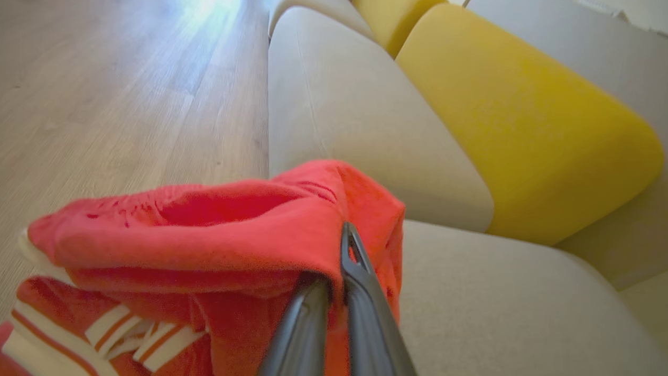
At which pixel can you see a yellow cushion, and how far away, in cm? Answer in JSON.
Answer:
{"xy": [526, 119], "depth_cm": 66.6}

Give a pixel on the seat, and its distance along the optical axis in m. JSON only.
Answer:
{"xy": [499, 299], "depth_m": 0.340}

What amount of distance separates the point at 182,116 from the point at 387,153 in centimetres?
71.2

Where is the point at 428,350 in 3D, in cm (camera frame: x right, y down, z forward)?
(8.9, 15.3, 24.3)

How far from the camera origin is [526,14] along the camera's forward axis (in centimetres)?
108.9

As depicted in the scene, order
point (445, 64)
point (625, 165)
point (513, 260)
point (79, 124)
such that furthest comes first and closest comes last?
point (445, 64), point (79, 124), point (625, 165), point (513, 260)

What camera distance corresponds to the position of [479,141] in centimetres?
76.5

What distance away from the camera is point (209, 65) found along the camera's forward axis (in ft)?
3.75

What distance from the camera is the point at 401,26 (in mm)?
1357

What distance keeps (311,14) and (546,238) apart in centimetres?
115.6

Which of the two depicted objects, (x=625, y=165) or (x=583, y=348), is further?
(x=625, y=165)

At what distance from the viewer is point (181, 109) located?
87.0cm

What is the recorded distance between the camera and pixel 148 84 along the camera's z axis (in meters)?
0.89

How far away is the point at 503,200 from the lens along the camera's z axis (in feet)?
2.11

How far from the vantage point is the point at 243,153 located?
85.0 centimetres

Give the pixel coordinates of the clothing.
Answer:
(209, 231)

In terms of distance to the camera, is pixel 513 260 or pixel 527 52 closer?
pixel 513 260

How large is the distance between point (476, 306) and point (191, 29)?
1.65 meters

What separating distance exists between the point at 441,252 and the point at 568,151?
457mm

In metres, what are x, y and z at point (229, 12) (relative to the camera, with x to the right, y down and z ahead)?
(-0.703, -1.181, 1.734)
